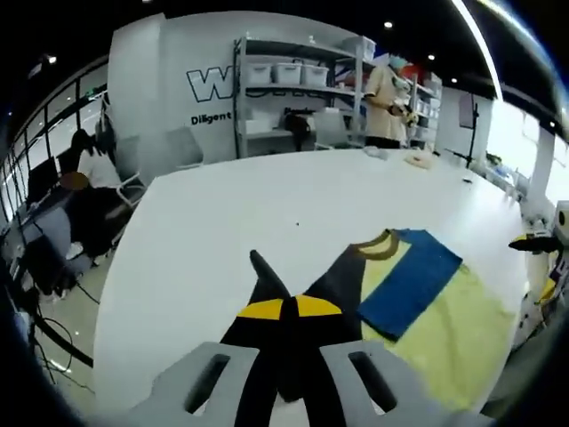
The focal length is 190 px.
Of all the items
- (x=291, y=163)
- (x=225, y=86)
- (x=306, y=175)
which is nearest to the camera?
(x=306, y=175)

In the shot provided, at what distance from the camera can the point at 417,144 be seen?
3429 millimetres

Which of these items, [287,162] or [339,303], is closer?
[339,303]

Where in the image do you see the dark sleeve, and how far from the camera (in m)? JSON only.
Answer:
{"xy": [343, 280], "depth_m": 0.292}

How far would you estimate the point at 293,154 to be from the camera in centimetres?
95.7

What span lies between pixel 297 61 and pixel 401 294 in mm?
2931

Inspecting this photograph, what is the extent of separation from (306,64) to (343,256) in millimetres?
2890

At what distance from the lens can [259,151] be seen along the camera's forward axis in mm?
2328

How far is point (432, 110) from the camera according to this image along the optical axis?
2.89 meters

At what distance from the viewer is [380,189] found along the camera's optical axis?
1.999 feet

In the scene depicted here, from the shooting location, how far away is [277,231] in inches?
16.43

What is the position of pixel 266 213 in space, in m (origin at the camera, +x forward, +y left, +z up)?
(0.477, 0.058, -0.002)

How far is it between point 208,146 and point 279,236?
7.428 feet

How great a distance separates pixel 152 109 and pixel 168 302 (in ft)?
7.24

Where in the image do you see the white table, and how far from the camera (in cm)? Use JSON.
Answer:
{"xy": [231, 213], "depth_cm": 47.7}

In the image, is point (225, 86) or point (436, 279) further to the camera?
point (225, 86)

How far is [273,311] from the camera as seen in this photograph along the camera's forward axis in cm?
8.4

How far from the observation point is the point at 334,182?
645 millimetres

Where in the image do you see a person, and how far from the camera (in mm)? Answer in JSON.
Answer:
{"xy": [384, 102], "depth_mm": 1191}

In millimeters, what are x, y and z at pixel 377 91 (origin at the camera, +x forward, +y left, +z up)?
(1180, -722, 995)
